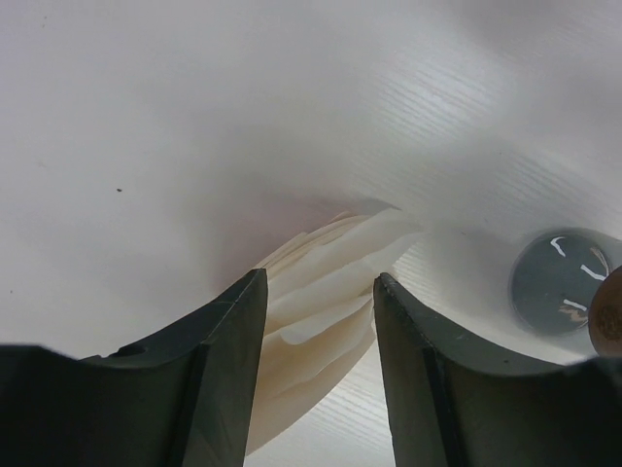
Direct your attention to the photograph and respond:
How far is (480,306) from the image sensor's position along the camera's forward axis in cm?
28.8

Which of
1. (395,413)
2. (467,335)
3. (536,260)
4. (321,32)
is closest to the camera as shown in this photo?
(467,335)

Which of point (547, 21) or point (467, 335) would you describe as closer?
point (467, 335)

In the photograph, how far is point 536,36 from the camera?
0.266 meters

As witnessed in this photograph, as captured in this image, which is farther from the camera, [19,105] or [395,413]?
[19,105]

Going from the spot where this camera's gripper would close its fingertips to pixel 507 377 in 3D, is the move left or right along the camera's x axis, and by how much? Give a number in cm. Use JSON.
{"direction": "right", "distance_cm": 2.1}

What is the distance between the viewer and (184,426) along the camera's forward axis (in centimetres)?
6.5

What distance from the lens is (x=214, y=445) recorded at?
8.2 cm

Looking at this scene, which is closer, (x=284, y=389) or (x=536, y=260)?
(x=284, y=389)

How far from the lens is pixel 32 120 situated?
0.263 m

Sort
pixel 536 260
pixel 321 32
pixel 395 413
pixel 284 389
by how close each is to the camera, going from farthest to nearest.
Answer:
pixel 536 260, pixel 321 32, pixel 284 389, pixel 395 413

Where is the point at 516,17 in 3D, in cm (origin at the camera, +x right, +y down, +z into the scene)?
(14.1, -15.2, 26.4)

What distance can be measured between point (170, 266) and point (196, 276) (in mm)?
21

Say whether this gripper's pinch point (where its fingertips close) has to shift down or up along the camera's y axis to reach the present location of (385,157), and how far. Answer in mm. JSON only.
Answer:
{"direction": "up", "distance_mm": 74}

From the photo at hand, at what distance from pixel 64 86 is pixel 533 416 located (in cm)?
32.0

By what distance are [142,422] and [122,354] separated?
0.066 feet

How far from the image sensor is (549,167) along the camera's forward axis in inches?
10.92

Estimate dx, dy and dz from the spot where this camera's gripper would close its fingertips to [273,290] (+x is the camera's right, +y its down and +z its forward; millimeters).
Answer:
(-22, 9, 39)

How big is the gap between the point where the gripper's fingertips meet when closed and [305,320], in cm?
4.7

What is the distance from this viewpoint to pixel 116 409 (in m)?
0.049

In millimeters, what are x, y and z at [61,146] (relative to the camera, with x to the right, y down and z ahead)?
(-180, -62, 265)

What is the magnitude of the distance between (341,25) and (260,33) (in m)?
0.056

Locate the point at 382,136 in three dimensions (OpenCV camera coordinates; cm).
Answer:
(4.7, -6.9, 27.1)

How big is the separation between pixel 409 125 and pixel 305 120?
7.4 centimetres

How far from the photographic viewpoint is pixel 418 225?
278 mm

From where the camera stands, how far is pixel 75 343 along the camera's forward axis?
283 millimetres

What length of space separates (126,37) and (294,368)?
9.62 inches
